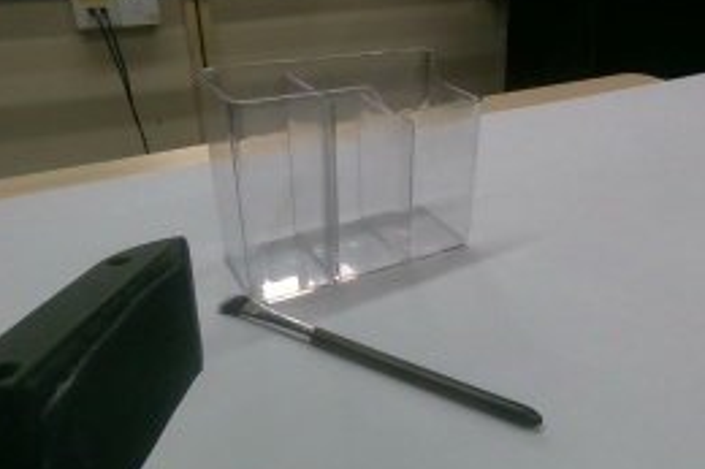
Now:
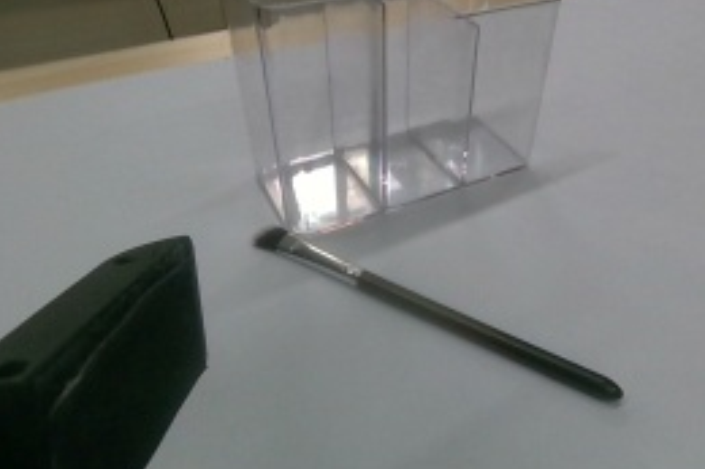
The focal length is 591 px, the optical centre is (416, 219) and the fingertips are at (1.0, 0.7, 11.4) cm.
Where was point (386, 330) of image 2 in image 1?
[335, 376]
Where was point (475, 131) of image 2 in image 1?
[419, 216]
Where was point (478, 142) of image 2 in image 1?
[421, 225]
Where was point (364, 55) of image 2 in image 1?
[320, 152]
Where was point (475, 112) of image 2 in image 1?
[417, 198]
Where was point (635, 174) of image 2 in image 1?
[561, 251]
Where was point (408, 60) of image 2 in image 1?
[359, 162]
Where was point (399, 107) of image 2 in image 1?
[352, 197]
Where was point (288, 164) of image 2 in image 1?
[253, 244]
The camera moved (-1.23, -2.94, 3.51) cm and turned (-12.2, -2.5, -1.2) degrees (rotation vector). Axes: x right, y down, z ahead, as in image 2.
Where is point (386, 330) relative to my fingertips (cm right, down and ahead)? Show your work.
Match in image 1: (335, 376)
Lens distortion: small
With the camera's turn undone = (335, 376) rotated by (12.2, 2.5, 1.2) degrees = (362, 245)
Parallax in y = 245 - 330 = -85 px
Pixels from centre = 245 - 219 = 26 px
Depth = (focal length · move down - pixels from centre · move ahead) / parallax = (591 · (-2.94) - 26 · 3.51) / (-85) = (-1737.54 - 91.26) / (-85) = -1828.8 / (-85) = 21.5 cm
Right of the camera = (x - centre x) · depth / focal length = (386 - 416) · 21.5 / 591 = -1.1 cm
Down from the camera = (y - centre y) · depth / focal length = (330 - 219) · 21.5 / 591 = 4.0 cm
Offset = (right, down, depth) - fingertips = (-1.1, 4.0, 21.5) - (1.0, 0.7, 11.4) = (-2.1, 3.3, 10.1) cm
Would closing now pinch that exact spot? no
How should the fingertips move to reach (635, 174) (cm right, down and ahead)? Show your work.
Match in image 1: (561, 251)
Lens distortion: small
With the camera's turn undone = (561, 251) rotated by (12.2, 2.5, 1.2) degrees = (591, 127)
Parallax in y = 127 - 174 = -47 px
Pixels from centre = 127 - 219 = -92 px
Depth = (focal length · move down - pixels from centre · move ahead) / parallax = (591 · (-2.94) - (-92) · 3.51) / (-47) = (-1737.54 - (-322.92)) / (-47) = -1414.62 / (-47) = 30.1 cm
Right of the camera = (x - centre x) · depth / focal length = (635 - 416) · 30.1 / 591 = 11.2 cm
Down from the camera = (y - centre y) · depth / focal length = (174 - 219) · 30.1 / 591 = -2.3 cm
Offset = (right, down, depth) - fingertips = (11.2, -2.3, 30.1) - (1.0, 0.7, 11.4) = (10.2, -3.0, 18.7) cm
Would closing now pinch that exact spot? no
